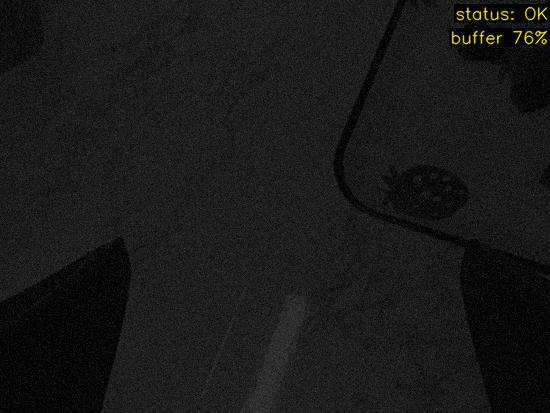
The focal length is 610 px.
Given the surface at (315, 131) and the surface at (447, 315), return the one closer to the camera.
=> surface at (447, 315)
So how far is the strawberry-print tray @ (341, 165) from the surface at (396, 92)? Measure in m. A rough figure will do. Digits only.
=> 0.08
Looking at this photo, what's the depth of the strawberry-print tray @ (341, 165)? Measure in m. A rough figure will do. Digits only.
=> 0.45
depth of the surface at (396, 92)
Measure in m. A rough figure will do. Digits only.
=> 0.46
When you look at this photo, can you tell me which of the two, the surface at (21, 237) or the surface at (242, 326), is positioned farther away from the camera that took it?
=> surface at (21, 237)
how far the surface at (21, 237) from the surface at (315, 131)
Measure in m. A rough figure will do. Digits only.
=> 0.28
